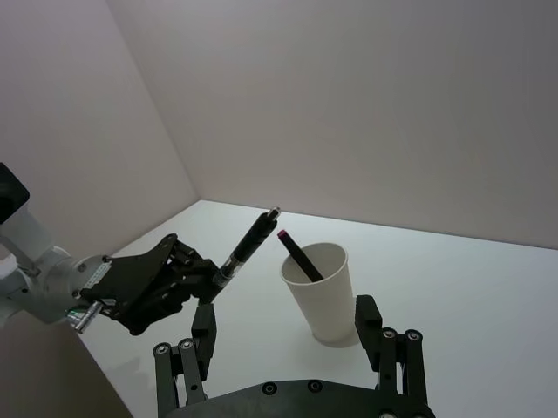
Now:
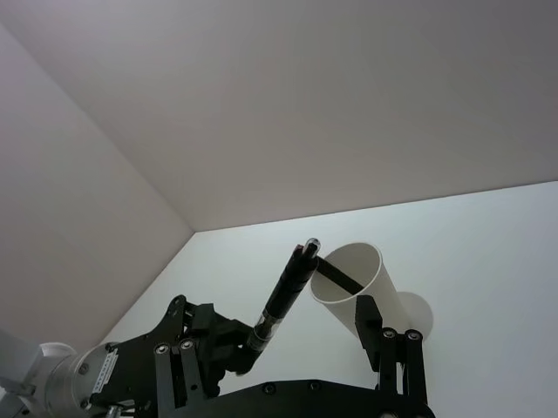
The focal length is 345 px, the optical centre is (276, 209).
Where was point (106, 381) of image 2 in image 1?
[97, 282]
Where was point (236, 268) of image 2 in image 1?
[226, 240]
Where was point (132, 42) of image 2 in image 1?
[196, 13]
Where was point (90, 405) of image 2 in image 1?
[79, 296]
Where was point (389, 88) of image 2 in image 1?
[404, 121]
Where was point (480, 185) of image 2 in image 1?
[459, 230]
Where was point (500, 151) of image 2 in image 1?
[483, 205]
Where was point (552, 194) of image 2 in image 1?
[514, 255]
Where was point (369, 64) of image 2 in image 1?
[392, 95]
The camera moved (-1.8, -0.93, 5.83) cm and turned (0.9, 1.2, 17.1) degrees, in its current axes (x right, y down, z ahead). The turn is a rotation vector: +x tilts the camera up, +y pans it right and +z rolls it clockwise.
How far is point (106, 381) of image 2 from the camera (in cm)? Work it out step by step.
In image 1: (97, 282)
Lens distortion: small
Corrected for the turn = (97, 282) rotated by (-0.9, -1.2, -17.1) degrees = (118, 340)
Parallax in y = 340 - 381 = -41 px
Pixels from centre = 340 - 209 = 131 px
Depth = (focal length * move down - pixels from centre * move ahead) / parallax = (345 * (-0.93) - 131 * 5.83) / (-41) = (-320.85 - 763.73) / (-41) = -1084.58 / (-41) = 26.5 cm
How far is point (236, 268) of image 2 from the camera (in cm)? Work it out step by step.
In image 1: (226, 240)
Lens distortion: small
Corrected for the turn = (226, 240) rotated by (-0.9, -1.2, -17.1) degrees = (231, 260)
Parallax in y = 260 - 268 = -8 px, too small to triangulate
Depth by eye: about 76.0 cm
